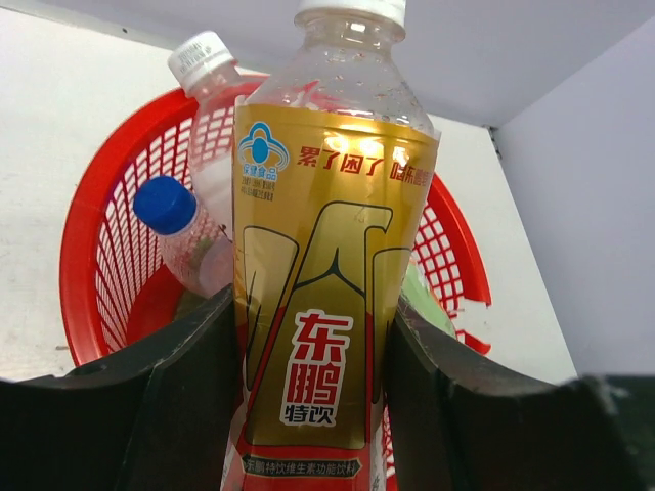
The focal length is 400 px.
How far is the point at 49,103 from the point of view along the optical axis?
1.295 feet

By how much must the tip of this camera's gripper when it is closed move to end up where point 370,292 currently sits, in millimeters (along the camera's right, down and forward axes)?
(18, -6, -38)

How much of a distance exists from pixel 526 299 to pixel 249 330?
0.665m

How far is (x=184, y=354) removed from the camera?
78 millimetres

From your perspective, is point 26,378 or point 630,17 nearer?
point 26,378

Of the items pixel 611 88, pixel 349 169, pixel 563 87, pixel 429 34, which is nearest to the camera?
pixel 349 169

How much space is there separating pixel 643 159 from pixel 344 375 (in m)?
0.758

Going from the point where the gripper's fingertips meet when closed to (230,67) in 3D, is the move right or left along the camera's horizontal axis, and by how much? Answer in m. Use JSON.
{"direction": "left", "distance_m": 0.042}

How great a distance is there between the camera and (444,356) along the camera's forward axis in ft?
0.290

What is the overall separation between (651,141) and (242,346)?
0.763m

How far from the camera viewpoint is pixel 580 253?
2.287ft

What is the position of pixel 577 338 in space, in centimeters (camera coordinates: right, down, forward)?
(44.1, 15.4, 69.5)

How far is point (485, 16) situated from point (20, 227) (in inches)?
24.14

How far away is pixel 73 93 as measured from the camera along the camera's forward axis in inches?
16.16

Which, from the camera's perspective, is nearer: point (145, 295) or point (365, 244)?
point (365, 244)

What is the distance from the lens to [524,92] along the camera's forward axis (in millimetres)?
735

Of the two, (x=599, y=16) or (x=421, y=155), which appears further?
(x=599, y=16)

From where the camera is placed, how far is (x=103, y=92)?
0.427 meters

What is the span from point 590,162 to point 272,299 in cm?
76.5

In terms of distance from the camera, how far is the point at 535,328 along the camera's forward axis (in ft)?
2.113

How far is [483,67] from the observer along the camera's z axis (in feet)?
2.140

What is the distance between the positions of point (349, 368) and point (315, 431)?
48mm

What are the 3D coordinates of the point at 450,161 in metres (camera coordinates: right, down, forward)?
(0.217, -0.154, 0.694)

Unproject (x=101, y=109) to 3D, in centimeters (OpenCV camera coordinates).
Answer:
(-23.5, -14.8, 41.9)

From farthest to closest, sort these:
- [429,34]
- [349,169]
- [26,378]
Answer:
1. [429,34]
2. [349,169]
3. [26,378]

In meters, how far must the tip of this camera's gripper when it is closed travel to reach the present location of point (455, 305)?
0.169

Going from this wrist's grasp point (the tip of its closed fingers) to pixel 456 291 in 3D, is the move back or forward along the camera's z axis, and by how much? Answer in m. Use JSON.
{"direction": "forward", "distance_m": 0.138}
